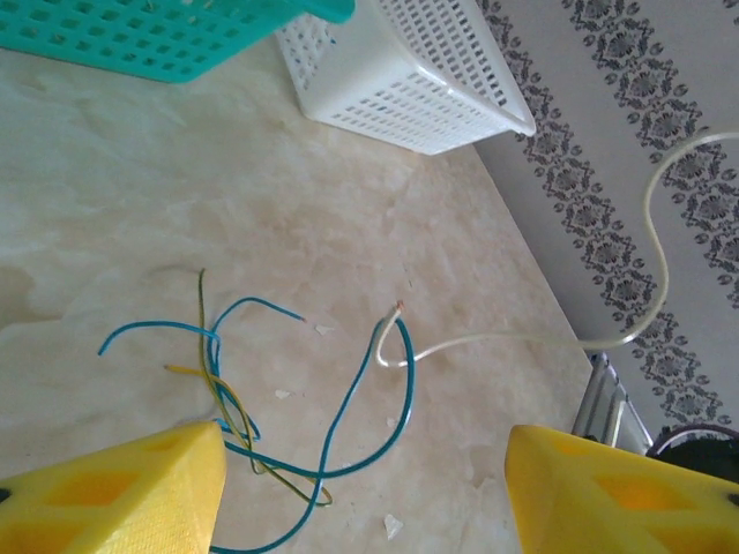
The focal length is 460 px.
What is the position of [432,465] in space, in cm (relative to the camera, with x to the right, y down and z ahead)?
(4.5, 11.9, 29.2)

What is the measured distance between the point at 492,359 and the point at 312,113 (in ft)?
0.856

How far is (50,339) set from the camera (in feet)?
0.546

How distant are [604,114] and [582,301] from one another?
0.860 ft

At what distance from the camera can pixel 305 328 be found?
0.261m

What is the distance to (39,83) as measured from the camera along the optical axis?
204 millimetres

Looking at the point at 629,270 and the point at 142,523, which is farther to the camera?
the point at 629,270

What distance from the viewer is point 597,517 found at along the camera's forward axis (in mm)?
60

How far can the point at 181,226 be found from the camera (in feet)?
0.749

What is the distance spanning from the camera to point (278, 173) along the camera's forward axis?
0.301 metres

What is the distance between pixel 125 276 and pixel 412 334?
20.2cm

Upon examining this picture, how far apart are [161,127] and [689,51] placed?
2.020ft

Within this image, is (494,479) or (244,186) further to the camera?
(494,479)

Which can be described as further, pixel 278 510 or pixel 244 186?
pixel 244 186

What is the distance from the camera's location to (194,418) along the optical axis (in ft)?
0.634

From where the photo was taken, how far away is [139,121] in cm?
23.5

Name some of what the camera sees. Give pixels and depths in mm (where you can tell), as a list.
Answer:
- table (173,173): 238 mm
- blue cable (266,304)
- whitish cable (508,338)

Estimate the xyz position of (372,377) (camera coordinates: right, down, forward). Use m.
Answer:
(0.007, 0.061, 0.284)
